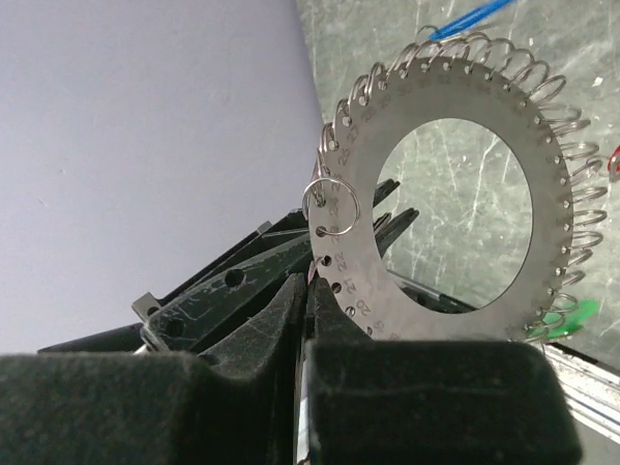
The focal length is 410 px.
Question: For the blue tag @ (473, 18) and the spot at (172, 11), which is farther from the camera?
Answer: spot at (172, 11)

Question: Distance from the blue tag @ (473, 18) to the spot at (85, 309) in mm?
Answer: 656

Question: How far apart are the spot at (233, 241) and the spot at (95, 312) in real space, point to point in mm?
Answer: 242

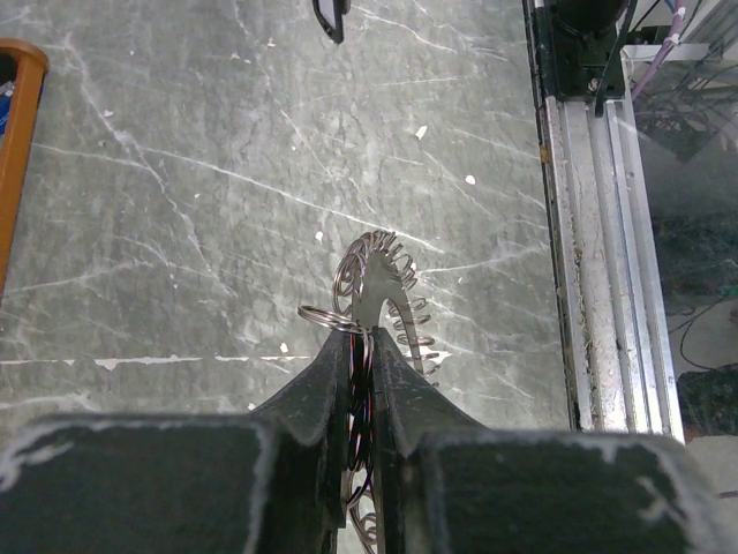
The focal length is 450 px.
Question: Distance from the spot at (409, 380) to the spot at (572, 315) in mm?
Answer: 367

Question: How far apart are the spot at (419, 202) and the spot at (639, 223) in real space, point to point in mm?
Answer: 215

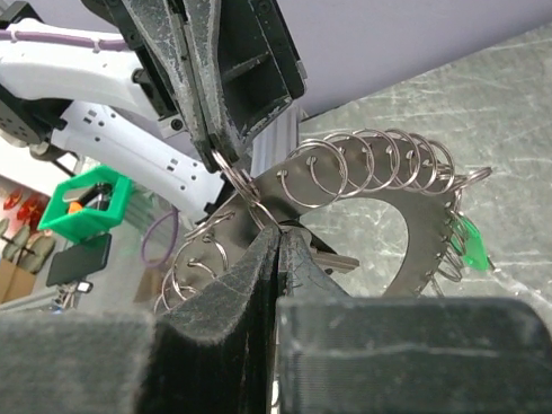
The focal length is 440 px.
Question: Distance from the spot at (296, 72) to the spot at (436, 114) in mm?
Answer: 495

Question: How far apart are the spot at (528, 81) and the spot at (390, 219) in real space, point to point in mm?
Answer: 277

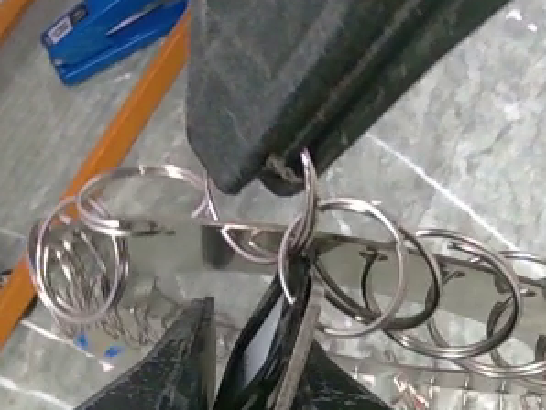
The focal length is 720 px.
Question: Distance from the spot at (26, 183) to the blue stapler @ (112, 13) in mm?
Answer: 139

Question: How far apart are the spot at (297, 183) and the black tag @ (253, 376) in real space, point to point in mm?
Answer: 34

